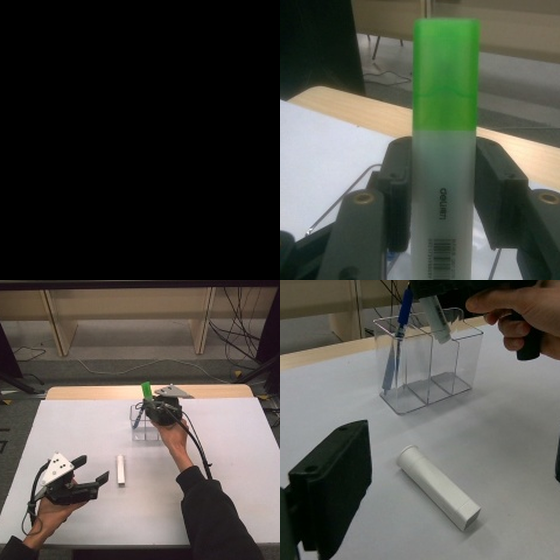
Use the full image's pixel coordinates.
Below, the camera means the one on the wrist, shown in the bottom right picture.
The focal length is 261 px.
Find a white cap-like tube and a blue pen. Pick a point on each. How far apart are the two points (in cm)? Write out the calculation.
White cap-like tube: at (439, 487), depth ~ 22.3 cm
Blue pen: at (396, 339), depth ~ 26.2 cm
Gap across the image ~ 14.6 cm
Depth gap = 26.2 - 22.3 = 3.9 cm
Distance = sqrt(gap across the image**2 + depth gap**2) = sqrt(14.6**2 + 3.9**2) = 15.1 cm
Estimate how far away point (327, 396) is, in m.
0.343
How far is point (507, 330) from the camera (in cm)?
25.6
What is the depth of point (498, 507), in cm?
23.5
